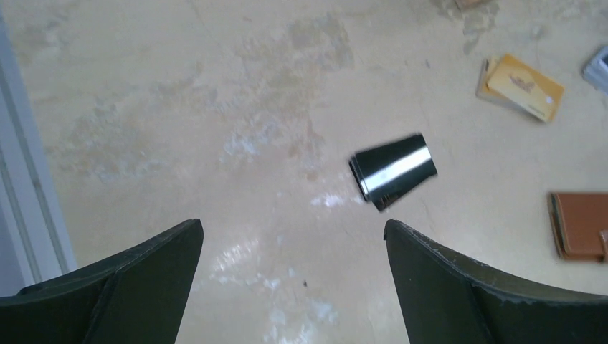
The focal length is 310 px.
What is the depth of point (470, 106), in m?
0.388
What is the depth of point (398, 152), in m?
0.360
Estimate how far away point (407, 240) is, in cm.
11.5
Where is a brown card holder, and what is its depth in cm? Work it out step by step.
Pixel: (577, 209)
Edges: (578, 193), (578, 259)
Apparent size = 259 - 193 = 66 px
Real size ~ 7.7 cm
Depth = focal length * real size / apparent size = 310 * 7.7 / 66 = 36.2 cm
